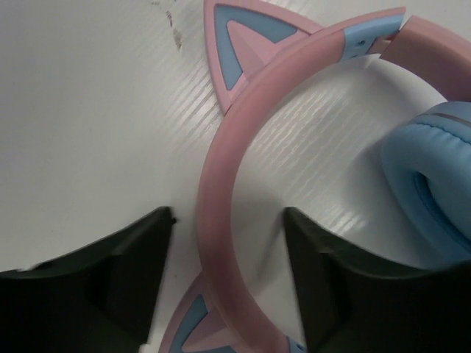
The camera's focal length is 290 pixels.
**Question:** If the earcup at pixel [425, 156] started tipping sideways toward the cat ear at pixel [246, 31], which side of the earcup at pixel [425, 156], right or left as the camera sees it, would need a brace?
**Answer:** left

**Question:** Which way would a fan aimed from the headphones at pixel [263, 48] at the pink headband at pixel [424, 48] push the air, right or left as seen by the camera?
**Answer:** right

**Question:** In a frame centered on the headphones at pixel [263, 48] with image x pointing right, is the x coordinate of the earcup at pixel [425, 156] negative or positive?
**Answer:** positive

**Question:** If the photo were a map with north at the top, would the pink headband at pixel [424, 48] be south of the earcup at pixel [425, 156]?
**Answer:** no

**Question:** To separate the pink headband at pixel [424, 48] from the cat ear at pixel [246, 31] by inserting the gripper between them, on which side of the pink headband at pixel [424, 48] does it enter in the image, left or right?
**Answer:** left

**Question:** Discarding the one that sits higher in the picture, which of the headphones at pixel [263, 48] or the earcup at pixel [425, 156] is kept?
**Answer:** the earcup

